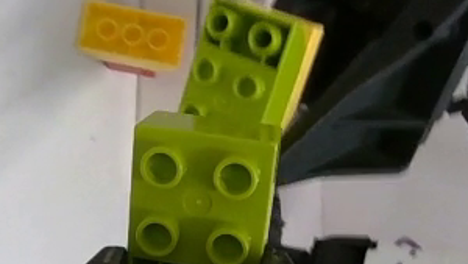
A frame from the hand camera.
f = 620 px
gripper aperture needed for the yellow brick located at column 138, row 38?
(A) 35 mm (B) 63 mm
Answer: A
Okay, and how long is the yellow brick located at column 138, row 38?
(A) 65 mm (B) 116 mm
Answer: A
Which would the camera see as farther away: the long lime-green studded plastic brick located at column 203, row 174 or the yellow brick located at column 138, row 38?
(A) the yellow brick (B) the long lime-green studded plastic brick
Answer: A
